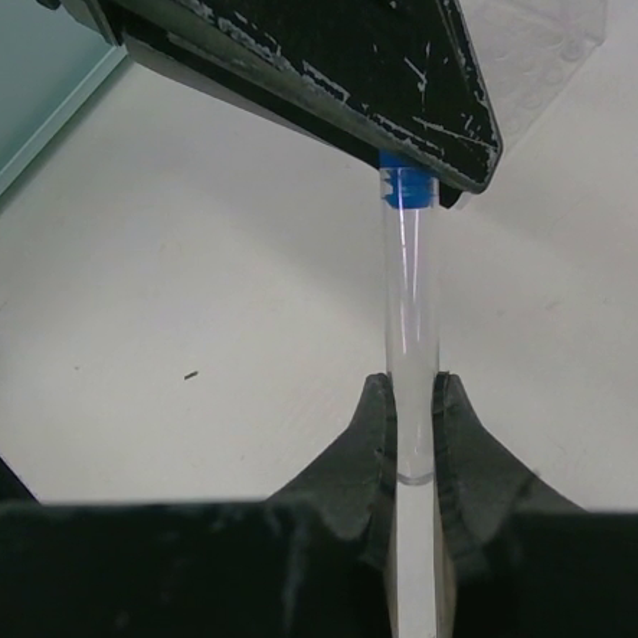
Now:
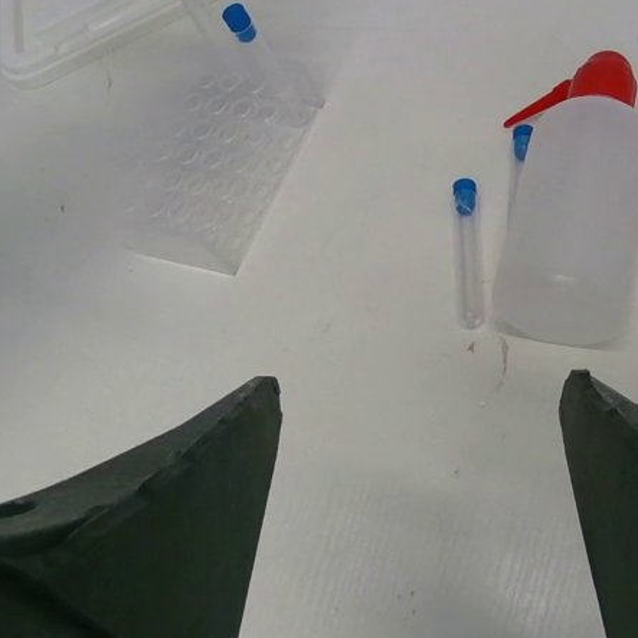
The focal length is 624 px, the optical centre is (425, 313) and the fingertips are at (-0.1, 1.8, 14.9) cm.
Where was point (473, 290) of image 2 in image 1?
out of view
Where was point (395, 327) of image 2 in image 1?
[630, 333]
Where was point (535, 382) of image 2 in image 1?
out of view
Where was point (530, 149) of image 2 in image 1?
out of view
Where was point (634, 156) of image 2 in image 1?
out of view
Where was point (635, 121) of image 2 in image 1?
out of view
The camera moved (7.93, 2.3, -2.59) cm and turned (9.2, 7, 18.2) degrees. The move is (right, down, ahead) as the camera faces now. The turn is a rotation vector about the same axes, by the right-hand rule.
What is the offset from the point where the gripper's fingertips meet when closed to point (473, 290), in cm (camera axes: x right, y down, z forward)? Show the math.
Match in image 1: out of view, so can't triangulate
Depth by eye ≈ 31.4 cm
Right of the camera = (x - centre x) * depth / focal length = (473 - 425) * 31.4 / 624 = 2.4 cm
Down from the camera = (y - centre y) * depth / focal length = (290 - 313) * 31.4 / 624 = -1.2 cm
Offset = (right, down, depth) - fingertips = (2.4, -1.2, 31.4) - (-0.1, 1.8, 14.9) = (2.5, -3.0, 16.5) cm
Is that point where the fingertips would close? no
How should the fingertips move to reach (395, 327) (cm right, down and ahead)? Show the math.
Match in image 1: (630, 333)
Lens distortion: small
With the camera's turn undone = (630, 333) rotated by (-9.2, -7, -18.2) degrees = (563, 378)
Parallax in x = 563 - 395 = 168 px
Pixels from centre = 563 - 425 = 138 px
Depth = (focal length * move right - pixels from centre * move ahead) / parallax = (624 * 7.93 - 138 * (-2.59)) / 168 = (4948.32 - (-357.42)) / 168 = 5305.74 / 168 = 31.6 cm
Right of the camera = (x - centre x) * depth / focal length = (395 - 425) * 31.6 / 624 = -1.5 cm
Down from the camera = (y - centre y) * depth / focal length = (327 - 313) * 31.6 / 624 = 0.7 cm
Offset = (right, down, depth) - fingertips = (-1.5, 0.7, 31.6) - (-0.1, 1.8, 14.9) = (-1.4, -1.1, 16.7) cm
Is that point where the fingertips would close? no
